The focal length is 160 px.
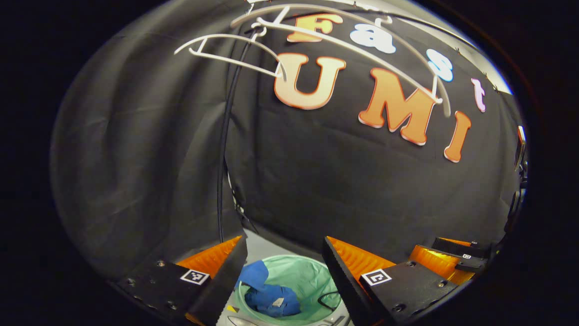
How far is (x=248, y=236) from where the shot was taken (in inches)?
39.57

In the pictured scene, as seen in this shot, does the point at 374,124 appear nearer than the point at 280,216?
Yes

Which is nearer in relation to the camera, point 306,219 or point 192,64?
point 192,64

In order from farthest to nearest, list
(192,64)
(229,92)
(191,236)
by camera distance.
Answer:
(191,236)
(192,64)
(229,92)

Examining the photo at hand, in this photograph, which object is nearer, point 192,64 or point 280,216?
point 192,64

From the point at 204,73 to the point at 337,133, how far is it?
27.41 inches

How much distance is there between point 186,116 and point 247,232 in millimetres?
945

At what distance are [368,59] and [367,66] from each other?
0.144 feet

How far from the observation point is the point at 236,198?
0.967 metres

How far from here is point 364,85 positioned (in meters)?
0.548

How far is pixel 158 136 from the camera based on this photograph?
45.7 centimetres

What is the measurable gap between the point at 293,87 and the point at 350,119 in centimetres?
30.6

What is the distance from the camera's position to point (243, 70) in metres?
0.690

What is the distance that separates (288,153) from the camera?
78.5 centimetres

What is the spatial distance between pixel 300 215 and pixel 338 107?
26.62 inches

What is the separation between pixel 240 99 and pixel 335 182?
68.5cm

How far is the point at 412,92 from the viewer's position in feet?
1.548

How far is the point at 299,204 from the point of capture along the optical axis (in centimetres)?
86.0

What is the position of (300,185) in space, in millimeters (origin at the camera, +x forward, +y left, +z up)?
(818, -57, -132)

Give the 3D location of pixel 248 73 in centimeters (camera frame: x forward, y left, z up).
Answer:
(69.2, 20.7, 52.5)

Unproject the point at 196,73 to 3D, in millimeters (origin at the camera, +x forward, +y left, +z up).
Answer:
(518, 412, 458)

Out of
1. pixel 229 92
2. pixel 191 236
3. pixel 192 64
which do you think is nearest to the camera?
pixel 229 92

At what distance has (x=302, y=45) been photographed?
552 millimetres
